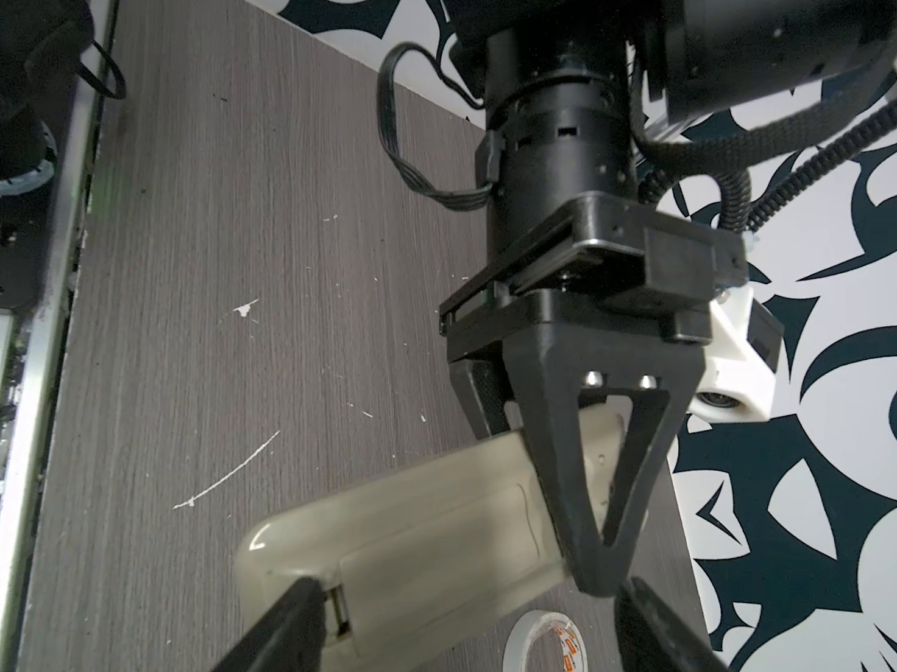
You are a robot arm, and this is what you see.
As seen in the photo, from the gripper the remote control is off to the left.
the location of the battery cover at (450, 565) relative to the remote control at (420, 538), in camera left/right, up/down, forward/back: 0.8 cm right, 0.8 cm down and 0.3 cm forward
